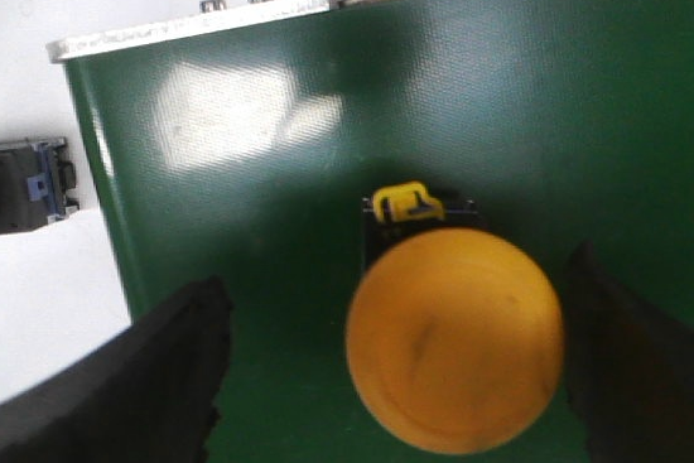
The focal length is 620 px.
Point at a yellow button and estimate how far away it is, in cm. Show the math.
Location: (454, 323)
Opposite edges: (454, 228), (454, 453)
Apparent size = 453 - 228 = 225 px
Actual size ≈ 4.2 cm
Depth = focal length × actual size / apparent size = 620 × 4.2 / 225 = 11.6 cm
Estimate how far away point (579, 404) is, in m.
0.121
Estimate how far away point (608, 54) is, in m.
0.172
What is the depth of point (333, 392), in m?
0.186
